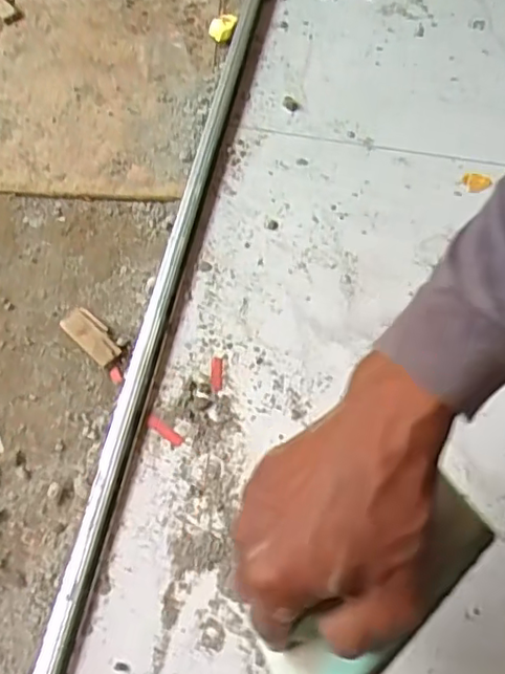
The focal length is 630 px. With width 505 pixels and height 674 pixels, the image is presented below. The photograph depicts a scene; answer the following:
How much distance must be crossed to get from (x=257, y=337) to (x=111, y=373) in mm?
163

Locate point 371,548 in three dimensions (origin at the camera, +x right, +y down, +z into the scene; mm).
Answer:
(53, 94, 293)

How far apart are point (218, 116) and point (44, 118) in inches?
10.26

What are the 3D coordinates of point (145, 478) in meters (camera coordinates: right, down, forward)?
(-0.090, 0.117, 0.535)

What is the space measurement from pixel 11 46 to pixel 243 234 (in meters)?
0.492

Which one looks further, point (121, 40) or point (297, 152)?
point (121, 40)

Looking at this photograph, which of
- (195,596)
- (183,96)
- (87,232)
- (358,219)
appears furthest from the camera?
(183,96)

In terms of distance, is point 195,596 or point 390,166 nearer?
point 195,596

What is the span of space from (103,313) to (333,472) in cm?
43.6

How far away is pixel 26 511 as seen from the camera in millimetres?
596

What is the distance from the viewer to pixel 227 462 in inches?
21.20

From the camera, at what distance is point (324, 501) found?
300 millimetres

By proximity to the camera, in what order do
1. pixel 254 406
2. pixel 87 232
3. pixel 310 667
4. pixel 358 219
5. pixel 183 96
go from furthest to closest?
1. pixel 183 96
2. pixel 87 232
3. pixel 358 219
4. pixel 254 406
5. pixel 310 667

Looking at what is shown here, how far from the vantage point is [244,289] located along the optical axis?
0.609 m

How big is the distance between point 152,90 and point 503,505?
0.628m

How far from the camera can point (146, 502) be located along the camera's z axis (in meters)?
0.527

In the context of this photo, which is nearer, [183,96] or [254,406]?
[254,406]

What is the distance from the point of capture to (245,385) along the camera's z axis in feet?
1.863

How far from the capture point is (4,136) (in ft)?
2.533

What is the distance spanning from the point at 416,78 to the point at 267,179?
23.5cm

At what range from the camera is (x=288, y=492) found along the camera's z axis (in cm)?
31.2

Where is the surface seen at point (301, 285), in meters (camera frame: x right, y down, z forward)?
(0.046, -0.050, 0.609)

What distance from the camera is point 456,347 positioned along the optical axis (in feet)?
0.926
